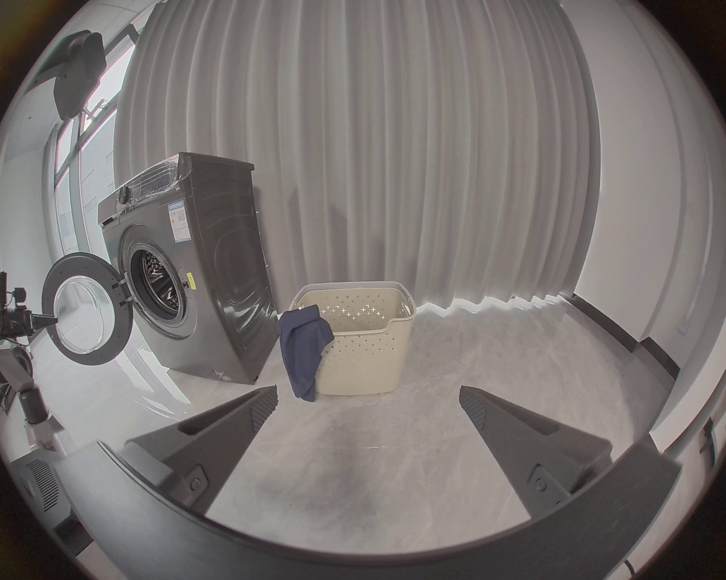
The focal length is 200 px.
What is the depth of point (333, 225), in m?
1.012
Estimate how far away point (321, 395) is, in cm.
68.8
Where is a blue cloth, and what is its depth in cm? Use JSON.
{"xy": [306, 333], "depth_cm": 49.0}
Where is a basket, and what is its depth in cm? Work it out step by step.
Pixel: (369, 317)
Edge pixels: (352, 282), (355, 394)
Span in pixels = sqrt((355 - 352)^2 + (394 - 282)^2) = 112 px
Actual span ≈ 42.3 cm
Depth = focal length * actual span / span in pixels = 200 * 42.3 / 112 = 75.5 cm
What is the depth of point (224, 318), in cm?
55.7
